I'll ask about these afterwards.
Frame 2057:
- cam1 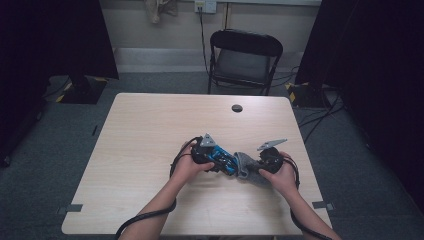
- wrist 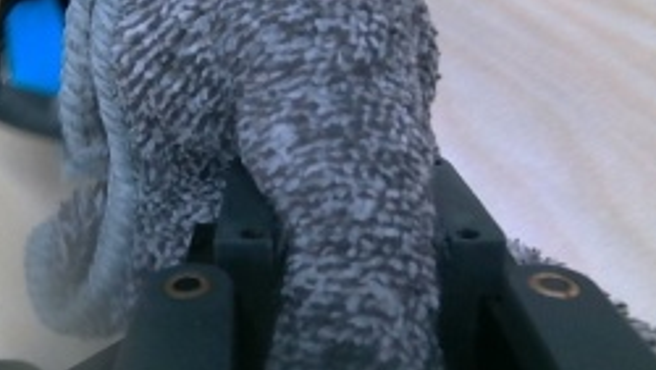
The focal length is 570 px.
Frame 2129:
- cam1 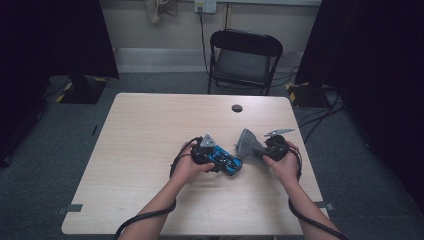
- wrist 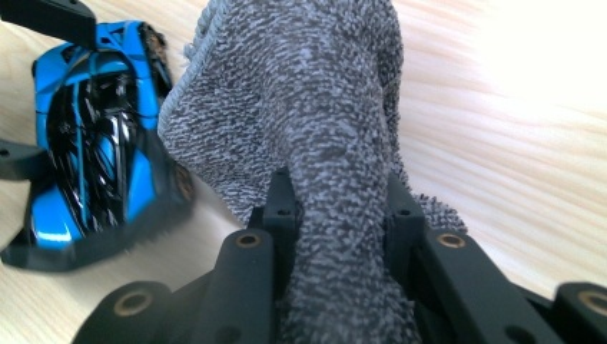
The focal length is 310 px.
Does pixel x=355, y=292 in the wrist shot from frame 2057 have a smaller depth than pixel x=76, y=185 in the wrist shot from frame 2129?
Yes
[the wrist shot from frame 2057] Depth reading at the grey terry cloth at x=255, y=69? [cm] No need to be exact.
8 cm
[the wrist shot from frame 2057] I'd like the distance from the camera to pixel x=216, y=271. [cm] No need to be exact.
7 cm
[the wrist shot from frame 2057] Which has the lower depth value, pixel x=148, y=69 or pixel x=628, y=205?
Pixel x=148, y=69
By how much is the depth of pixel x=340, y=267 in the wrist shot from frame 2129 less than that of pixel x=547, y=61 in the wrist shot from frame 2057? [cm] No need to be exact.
7 cm
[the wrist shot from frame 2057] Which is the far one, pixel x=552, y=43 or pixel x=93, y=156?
Pixel x=552, y=43
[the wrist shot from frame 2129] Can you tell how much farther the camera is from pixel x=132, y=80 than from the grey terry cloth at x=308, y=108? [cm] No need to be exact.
7 cm
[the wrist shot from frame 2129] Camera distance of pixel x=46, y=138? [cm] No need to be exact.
14 cm
